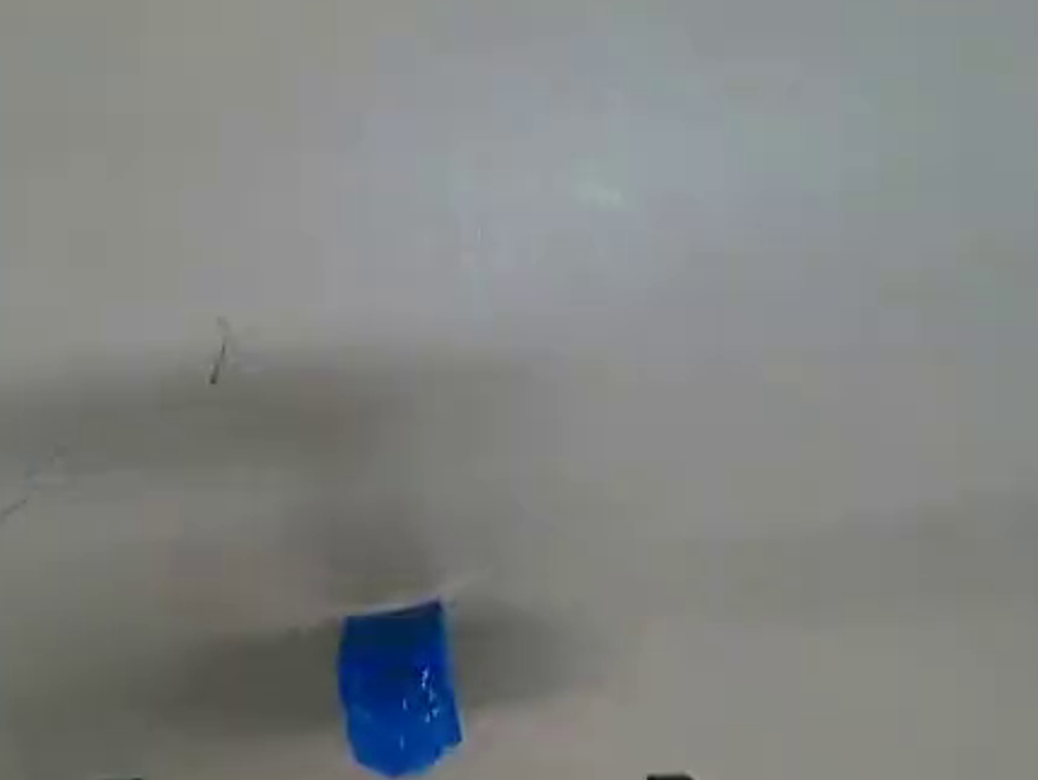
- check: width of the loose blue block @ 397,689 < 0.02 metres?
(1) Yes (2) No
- (2) No
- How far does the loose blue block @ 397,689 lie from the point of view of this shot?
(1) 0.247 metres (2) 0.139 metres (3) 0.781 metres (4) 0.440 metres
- (1) 0.247 metres
